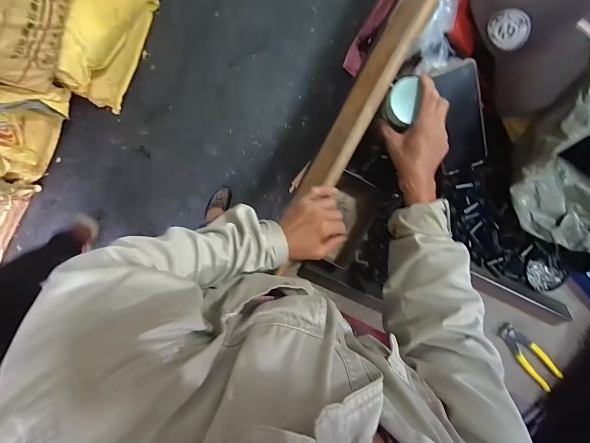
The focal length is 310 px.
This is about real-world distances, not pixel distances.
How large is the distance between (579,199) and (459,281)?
32.3cm

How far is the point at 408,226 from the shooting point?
42.1 cm

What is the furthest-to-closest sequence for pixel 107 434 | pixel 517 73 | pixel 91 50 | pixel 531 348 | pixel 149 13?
1. pixel 149 13
2. pixel 91 50
3. pixel 531 348
4. pixel 517 73
5. pixel 107 434

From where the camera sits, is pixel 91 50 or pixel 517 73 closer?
pixel 517 73

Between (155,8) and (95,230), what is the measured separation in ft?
3.02

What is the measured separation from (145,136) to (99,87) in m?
0.23

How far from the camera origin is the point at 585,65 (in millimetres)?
392

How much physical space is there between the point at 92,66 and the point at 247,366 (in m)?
1.29

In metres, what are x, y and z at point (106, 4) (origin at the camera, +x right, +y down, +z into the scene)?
(-0.652, -0.748, 1.071)

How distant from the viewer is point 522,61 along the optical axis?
459 mm

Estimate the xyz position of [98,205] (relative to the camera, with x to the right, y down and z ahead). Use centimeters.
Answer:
(-83.8, -6.9, 132.4)

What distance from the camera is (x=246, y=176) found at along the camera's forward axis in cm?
136.9

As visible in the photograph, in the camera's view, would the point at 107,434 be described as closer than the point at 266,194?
Yes

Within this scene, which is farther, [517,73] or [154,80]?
[154,80]

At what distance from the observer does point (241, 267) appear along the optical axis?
0.39 m

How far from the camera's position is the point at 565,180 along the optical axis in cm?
53.3

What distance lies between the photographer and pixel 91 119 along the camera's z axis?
1.28 metres

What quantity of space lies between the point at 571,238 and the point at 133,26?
1.48 m

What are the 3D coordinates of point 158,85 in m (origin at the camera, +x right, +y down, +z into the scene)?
(-0.579, -0.574, 1.313)

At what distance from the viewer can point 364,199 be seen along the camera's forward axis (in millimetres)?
544

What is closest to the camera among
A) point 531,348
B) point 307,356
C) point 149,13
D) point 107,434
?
point 107,434

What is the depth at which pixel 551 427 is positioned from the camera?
0.81 metres

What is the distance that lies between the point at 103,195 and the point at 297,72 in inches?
38.72
